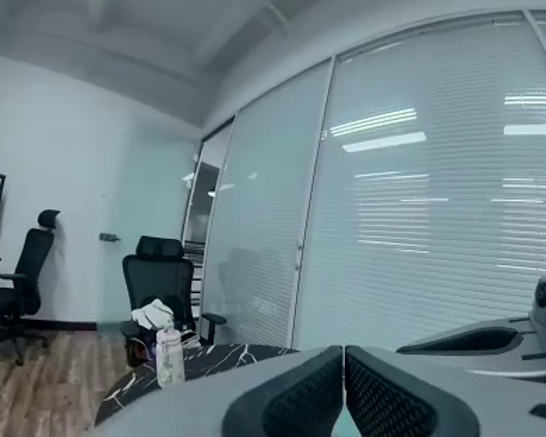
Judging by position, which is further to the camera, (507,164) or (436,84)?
(436,84)

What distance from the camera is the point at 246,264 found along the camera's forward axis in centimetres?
130.9

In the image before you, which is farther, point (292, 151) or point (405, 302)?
point (292, 151)

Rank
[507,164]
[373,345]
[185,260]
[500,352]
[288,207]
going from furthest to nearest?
1. [185,260]
2. [288,207]
3. [373,345]
4. [507,164]
5. [500,352]

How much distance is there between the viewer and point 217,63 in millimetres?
2819

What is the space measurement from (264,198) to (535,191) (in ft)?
4.18

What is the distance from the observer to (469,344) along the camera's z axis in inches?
3.42

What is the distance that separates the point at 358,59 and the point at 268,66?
111.8cm

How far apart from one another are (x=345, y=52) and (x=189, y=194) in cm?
221.4

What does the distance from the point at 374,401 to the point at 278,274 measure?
103.4 centimetres

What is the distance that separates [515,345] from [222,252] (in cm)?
161.4

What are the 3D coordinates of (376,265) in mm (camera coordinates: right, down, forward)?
(369, 172, 686)

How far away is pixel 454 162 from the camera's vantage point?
1.771 ft

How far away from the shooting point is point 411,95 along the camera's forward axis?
720 mm

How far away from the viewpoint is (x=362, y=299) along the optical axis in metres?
0.70

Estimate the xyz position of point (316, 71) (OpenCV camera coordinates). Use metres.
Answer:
(0.227, -0.981, 1.266)

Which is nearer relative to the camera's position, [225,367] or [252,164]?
[225,367]

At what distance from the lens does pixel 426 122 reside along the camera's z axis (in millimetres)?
647

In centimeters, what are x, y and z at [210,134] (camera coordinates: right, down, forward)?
(-78.3, -100.3, 259.4)

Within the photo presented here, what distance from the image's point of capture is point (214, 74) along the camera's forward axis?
2901 mm

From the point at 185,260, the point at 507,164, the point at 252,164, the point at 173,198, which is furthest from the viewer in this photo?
the point at 173,198

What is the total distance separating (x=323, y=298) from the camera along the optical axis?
2.734 feet

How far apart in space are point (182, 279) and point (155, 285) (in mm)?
202
